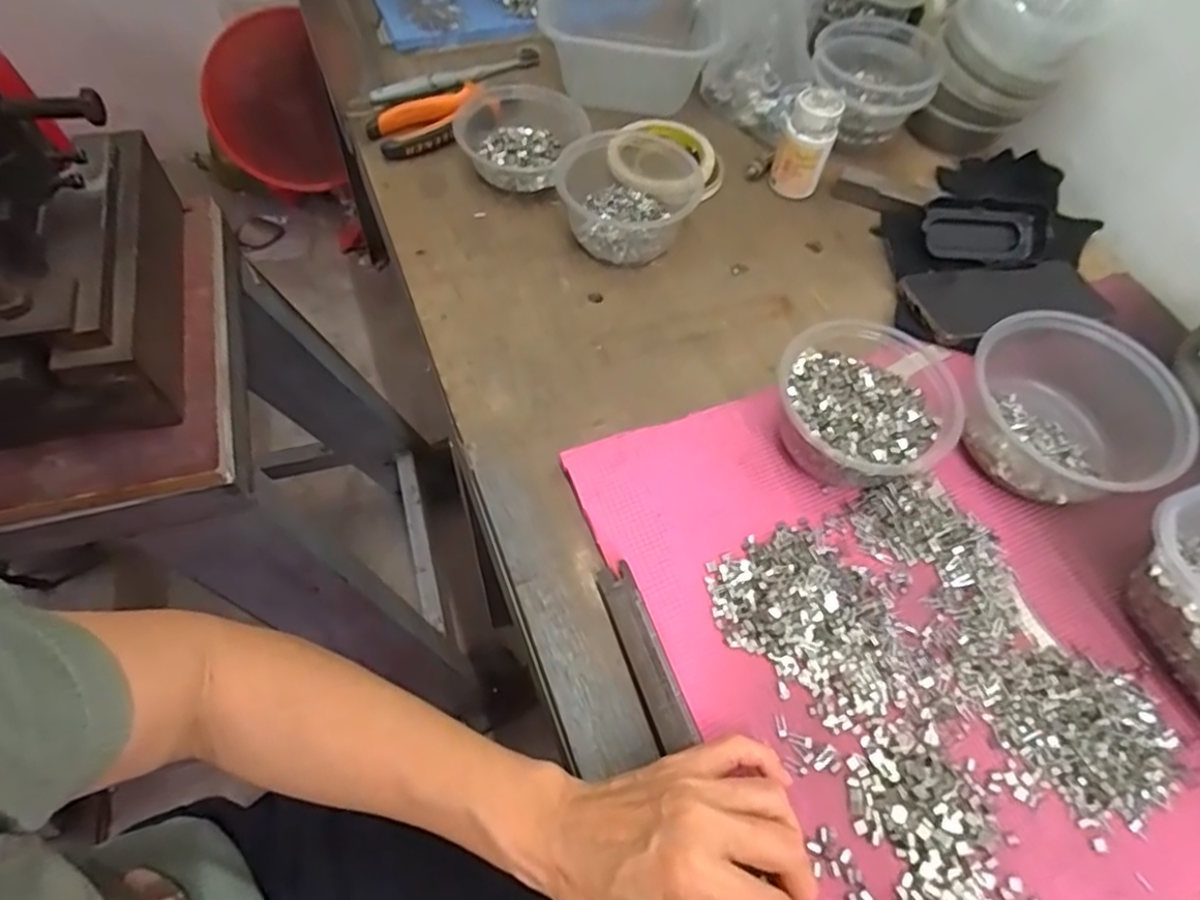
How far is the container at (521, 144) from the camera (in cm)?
60.5
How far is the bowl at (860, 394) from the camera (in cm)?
46.2
